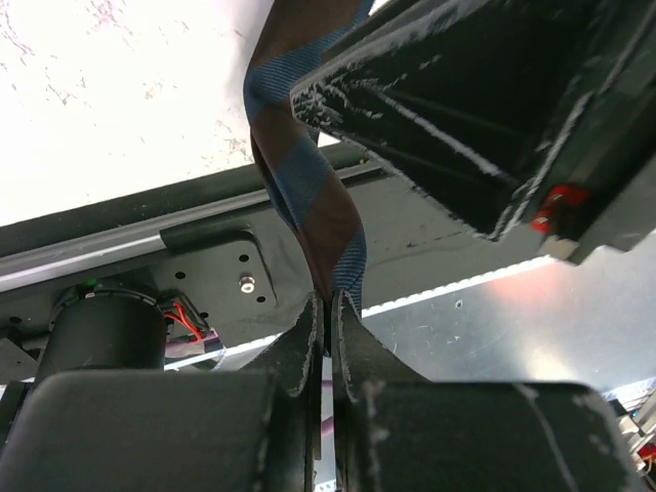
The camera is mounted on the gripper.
**Question:** 0.3 metres: is pixel (12, 105) farther than that from the camera?
A. Yes B. No
**Answer:** B

**Question:** Checking: how far is pixel (211, 113) from my camera right now?
A. 0.11 metres B. 0.35 metres C. 0.20 metres D. 0.63 metres
**Answer:** C

**Question:** Who is nearer to the camera, pixel (392, 210) or pixel (366, 58)?
A. pixel (392, 210) B. pixel (366, 58)
**Answer:** B

**Question:** How far into the scene is pixel (298, 65), counting from the camera?
A. 0.29 metres B. 0.47 metres C. 0.11 metres D. 0.18 metres
**Answer:** D

**Question:** Measured from the camera, is pixel (359, 328) farther than pixel (418, 211)?
A. No B. Yes
**Answer:** A

**Question:** How far off is pixel (366, 58) from pixel (298, 65)?
A. 0.21 metres B. 0.06 metres C. 0.09 metres D. 0.14 metres
**Answer:** C

